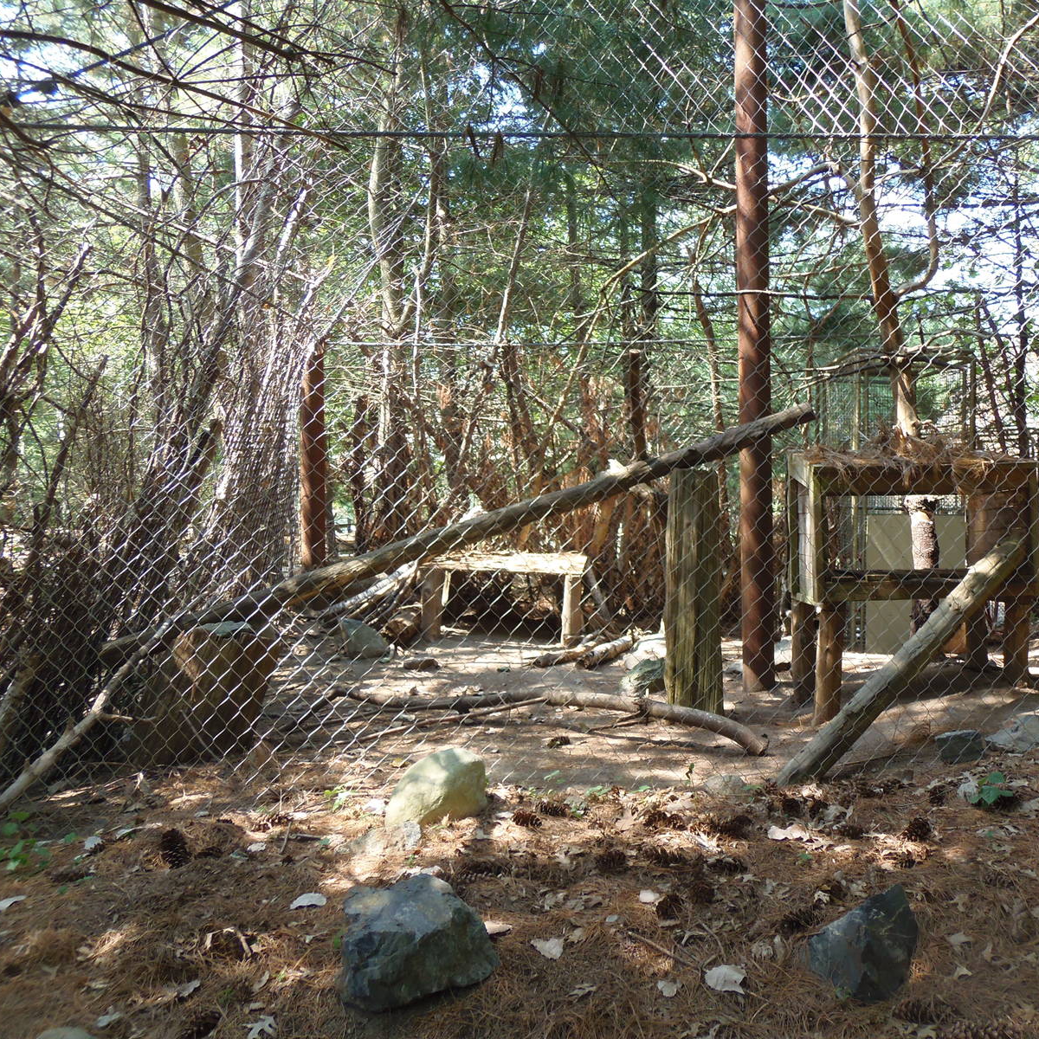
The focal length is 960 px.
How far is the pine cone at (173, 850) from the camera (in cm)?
224.9
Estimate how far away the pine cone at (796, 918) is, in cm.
199.3
